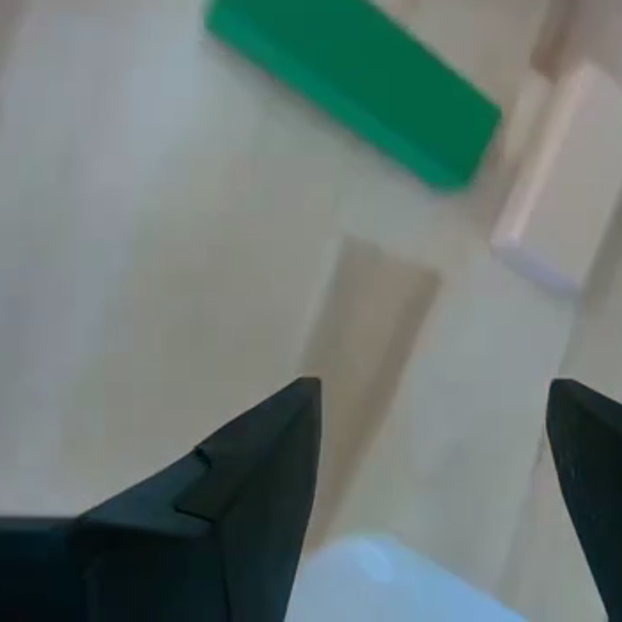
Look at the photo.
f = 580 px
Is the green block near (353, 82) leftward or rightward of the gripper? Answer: Left.
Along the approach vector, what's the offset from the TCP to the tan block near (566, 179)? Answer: About 7.4 centimeters.
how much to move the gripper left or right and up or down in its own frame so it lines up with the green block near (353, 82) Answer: 2.0 centimeters to the left / 5.9 centimeters up.
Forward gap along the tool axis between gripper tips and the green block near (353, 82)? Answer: About 5.3 centimeters.
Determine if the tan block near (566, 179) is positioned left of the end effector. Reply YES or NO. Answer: NO.
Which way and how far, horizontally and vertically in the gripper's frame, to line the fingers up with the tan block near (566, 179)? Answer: 4.0 centimeters to the right / 3.3 centimeters up.
